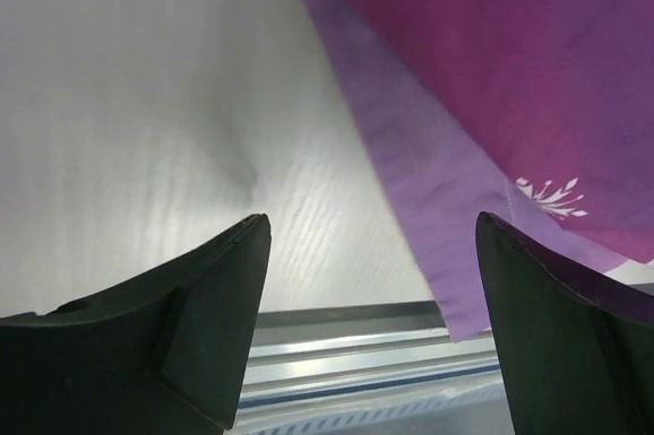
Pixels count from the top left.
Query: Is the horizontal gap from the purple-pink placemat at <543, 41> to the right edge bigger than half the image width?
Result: no
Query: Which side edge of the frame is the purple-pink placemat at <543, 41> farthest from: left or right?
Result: left
